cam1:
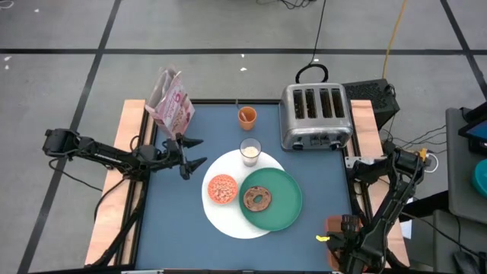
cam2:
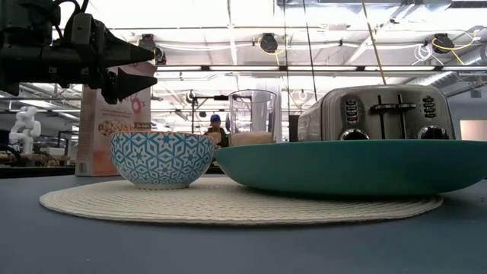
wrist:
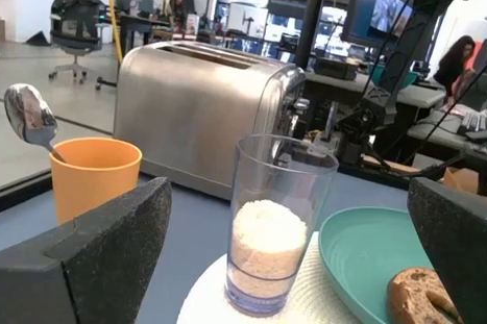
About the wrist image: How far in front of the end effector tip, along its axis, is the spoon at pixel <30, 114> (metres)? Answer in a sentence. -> Along the tool axis, the spoon at pixel <30, 114> sits beyond the tool tip by 0.172 m.
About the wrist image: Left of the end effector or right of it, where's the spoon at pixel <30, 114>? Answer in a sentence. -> In the photo, the spoon at pixel <30, 114> is found to the left of the gripper.
